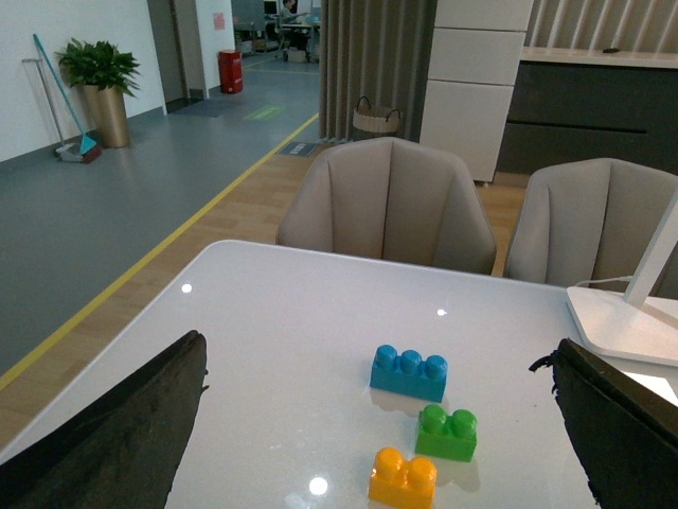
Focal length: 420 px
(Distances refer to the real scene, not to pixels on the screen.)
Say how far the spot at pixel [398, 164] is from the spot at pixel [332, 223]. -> 0.195 m
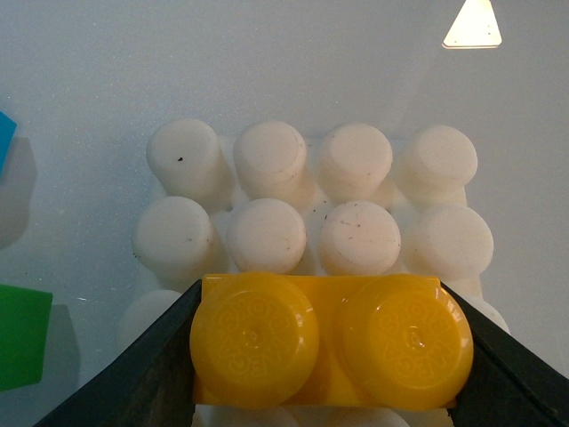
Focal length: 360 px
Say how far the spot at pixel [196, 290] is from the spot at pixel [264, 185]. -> 0.046 m
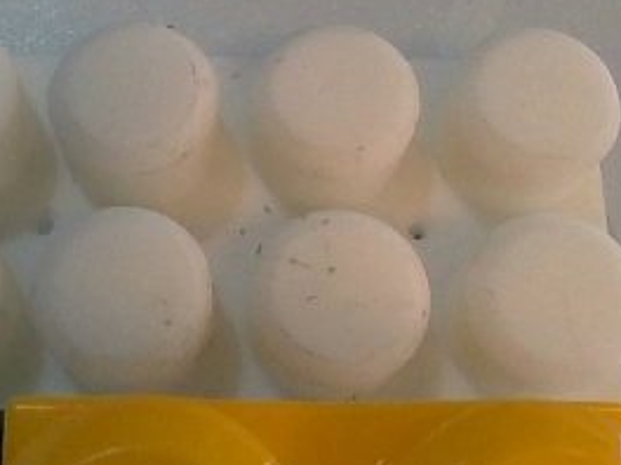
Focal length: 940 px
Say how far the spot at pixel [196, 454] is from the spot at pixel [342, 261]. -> 0.066 m
